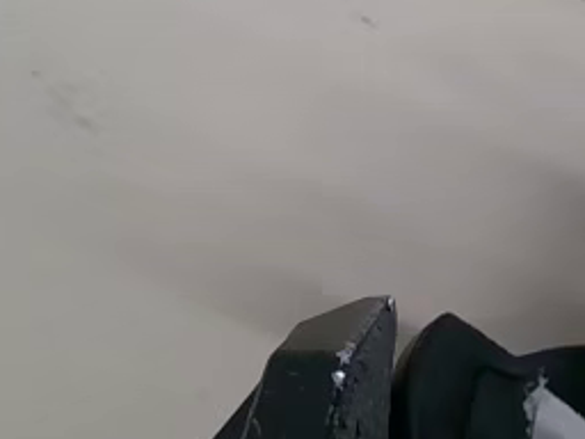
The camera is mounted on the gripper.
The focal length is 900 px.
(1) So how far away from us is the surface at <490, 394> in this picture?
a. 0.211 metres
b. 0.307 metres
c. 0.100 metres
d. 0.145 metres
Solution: c.
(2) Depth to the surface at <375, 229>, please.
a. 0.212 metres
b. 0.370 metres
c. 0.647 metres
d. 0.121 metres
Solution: a.
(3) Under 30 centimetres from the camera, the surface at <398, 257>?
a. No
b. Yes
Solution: b.
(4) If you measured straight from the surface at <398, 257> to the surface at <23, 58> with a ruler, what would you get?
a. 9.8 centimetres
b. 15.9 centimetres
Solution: a.
